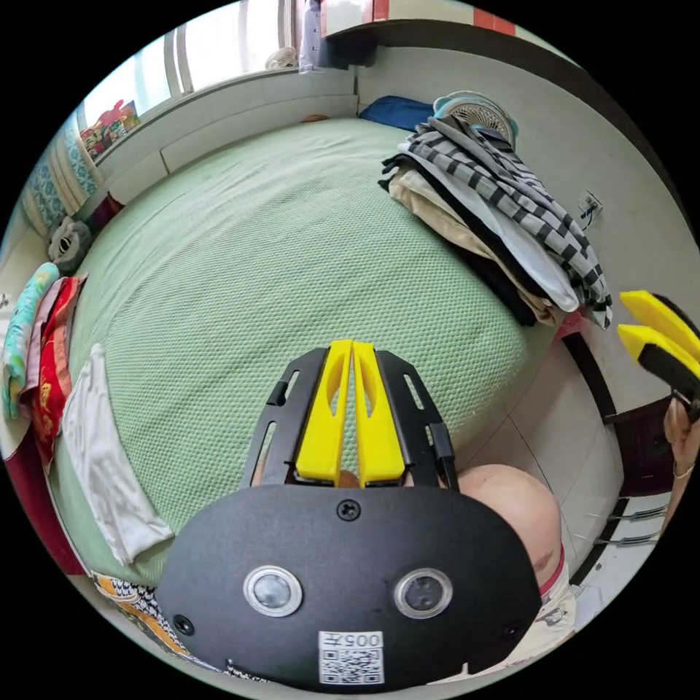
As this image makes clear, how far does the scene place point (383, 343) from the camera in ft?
0.80
